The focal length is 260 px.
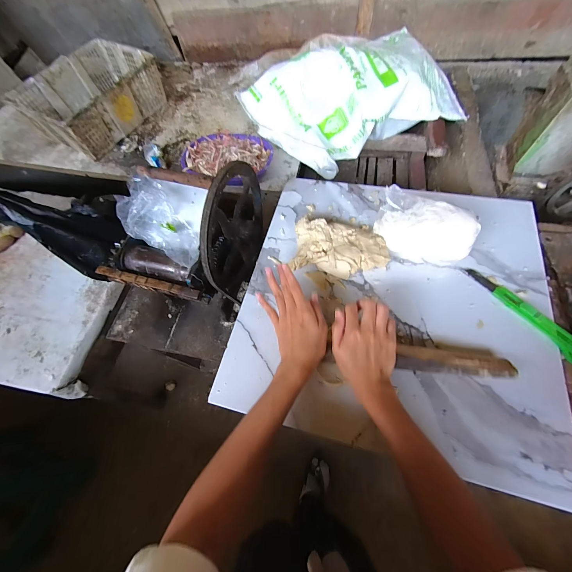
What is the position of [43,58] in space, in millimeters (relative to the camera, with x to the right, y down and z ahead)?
(-1286, -1211, 1394)

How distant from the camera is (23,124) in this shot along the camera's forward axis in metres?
1.10

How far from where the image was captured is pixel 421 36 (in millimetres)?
1108

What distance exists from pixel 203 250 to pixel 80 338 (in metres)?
0.56

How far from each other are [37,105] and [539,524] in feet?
8.24

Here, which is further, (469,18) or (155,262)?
(469,18)

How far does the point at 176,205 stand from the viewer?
543 mm

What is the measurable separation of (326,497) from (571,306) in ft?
3.13

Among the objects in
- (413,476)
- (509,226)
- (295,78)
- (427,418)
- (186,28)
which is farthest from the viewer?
(186,28)

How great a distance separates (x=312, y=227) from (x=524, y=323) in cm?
36.4

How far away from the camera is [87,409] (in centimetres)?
108.1

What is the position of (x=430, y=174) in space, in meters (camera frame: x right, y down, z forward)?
(0.602, -0.463, 1.094)

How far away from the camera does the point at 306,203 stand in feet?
1.86

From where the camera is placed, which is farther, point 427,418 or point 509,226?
point 509,226

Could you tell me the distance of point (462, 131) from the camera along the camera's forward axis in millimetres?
930

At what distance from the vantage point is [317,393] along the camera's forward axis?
0.39 metres

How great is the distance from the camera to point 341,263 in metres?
0.45

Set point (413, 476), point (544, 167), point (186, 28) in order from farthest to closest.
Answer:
point (186, 28)
point (544, 167)
point (413, 476)

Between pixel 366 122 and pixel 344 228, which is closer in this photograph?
pixel 344 228

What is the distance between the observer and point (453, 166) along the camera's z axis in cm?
95.1

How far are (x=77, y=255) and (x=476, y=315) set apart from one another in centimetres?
94.4

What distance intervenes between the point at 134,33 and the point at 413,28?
1244mm

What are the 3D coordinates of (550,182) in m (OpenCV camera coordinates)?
(0.735, -0.287, 0.729)
